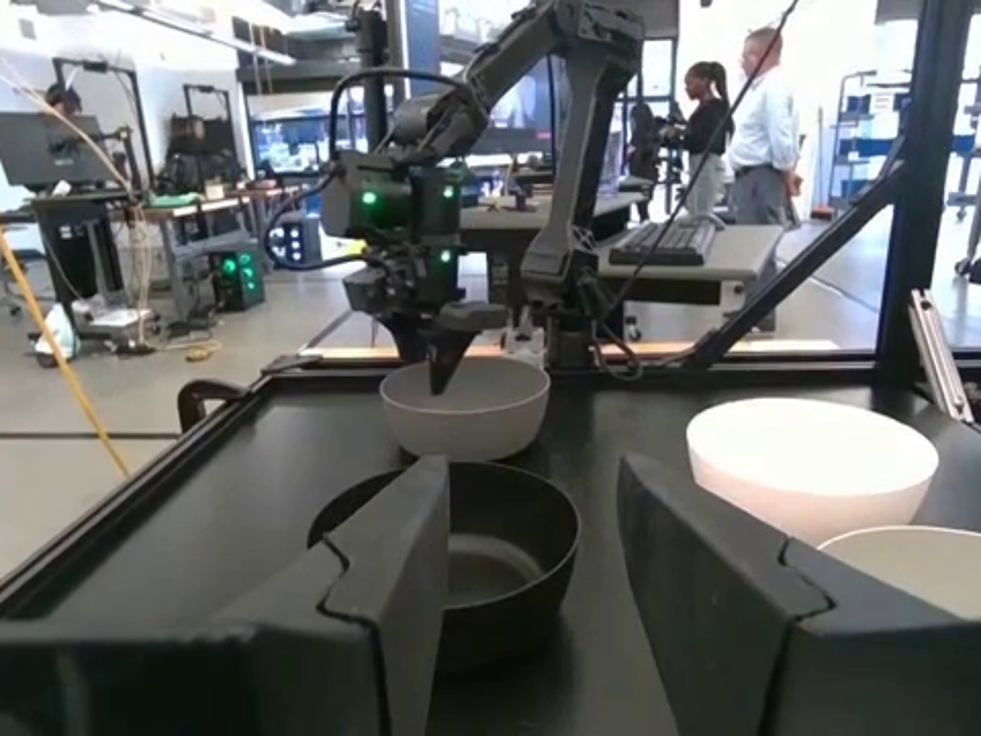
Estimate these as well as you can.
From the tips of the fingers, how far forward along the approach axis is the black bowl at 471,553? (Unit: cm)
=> About 29.0 centimeters.
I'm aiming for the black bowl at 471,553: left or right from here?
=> Left.
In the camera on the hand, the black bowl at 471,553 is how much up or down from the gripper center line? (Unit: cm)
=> 21.6 centimeters down.
